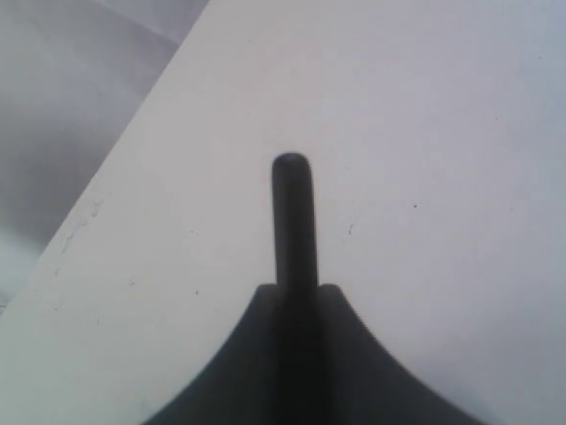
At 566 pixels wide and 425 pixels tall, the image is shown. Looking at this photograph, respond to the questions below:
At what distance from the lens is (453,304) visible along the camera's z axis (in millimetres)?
213

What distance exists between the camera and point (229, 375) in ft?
0.265

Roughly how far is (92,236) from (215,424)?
1.297ft

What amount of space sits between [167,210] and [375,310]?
0.633ft

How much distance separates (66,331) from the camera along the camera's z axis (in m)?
0.420

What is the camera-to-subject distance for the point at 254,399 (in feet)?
0.239

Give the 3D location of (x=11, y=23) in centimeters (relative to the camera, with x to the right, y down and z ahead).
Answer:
(-23.2, -16.1, 40.9)

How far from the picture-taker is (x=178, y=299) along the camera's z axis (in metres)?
0.333

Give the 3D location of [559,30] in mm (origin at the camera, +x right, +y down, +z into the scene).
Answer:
(122, -80, 208)

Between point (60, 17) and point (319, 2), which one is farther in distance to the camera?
point (60, 17)

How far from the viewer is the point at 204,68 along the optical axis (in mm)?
376

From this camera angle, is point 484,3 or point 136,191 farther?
point 136,191

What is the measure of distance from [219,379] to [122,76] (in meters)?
0.468

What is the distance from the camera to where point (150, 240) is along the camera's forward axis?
0.370 m

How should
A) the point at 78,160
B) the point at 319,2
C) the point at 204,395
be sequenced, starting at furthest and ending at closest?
the point at 78,160, the point at 319,2, the point at 204,395

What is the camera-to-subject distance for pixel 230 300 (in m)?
0.301

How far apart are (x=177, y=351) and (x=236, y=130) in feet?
0.506

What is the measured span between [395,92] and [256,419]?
22.0cm

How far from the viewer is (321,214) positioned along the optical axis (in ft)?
0.884

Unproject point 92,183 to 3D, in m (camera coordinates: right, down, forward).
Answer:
(-0.178, -0.027, 0.450)

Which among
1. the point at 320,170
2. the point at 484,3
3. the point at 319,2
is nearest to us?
the point at 484,3

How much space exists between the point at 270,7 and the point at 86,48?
21.2 cm

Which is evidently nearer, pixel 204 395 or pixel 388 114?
pixel 204 395
